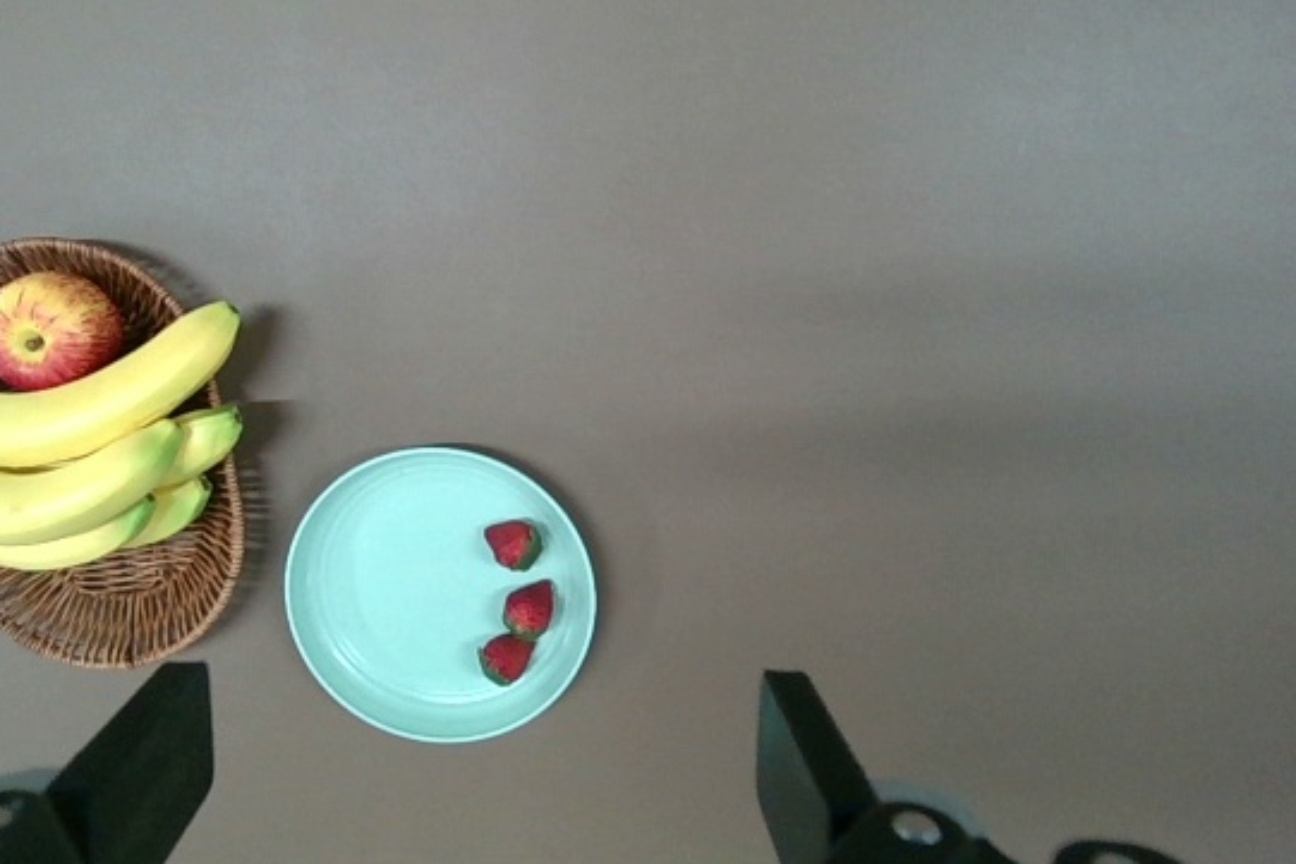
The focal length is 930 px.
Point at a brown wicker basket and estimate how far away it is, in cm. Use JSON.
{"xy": [120, 611], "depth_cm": 61.7}
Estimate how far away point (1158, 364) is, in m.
0.556
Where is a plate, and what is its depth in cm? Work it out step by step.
Position in the image: (398, 587)
Edge pixels: (286, 594), (595, 594)
Span in pixels = 595 - 286 = 309 px
Actual span ~ 19.8 cm
Distance = focal length * actual span / span in pixels = 930 * 19.8 / 309 = 59.6 cm
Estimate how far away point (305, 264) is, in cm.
58.2
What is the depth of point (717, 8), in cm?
53.9
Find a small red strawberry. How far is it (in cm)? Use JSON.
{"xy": [516, 542], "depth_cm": 58.1}
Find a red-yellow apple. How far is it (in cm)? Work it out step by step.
Position in the image: (51, 326)
Edge pixels: (30, 273), (67, 382)
Span in pixels = sqrt((67 - 30)**2 + (382 - 273)**2) = 115 px
Actual span ~ 6.5 cm
Distance = focal length * actual span / span in pixels = 930 * 6.5 / 115 = 52.6 cm
